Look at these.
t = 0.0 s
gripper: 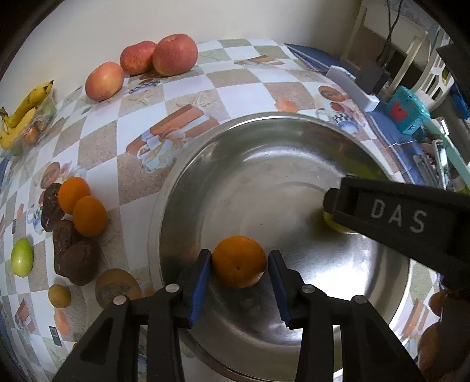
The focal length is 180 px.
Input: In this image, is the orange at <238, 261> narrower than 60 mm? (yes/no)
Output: Yes
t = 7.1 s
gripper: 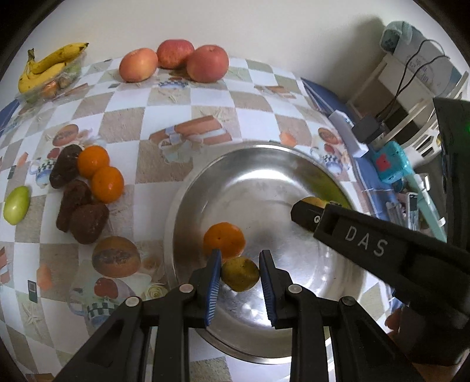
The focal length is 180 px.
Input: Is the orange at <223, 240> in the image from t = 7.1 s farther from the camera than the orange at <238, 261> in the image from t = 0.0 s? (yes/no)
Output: Yes
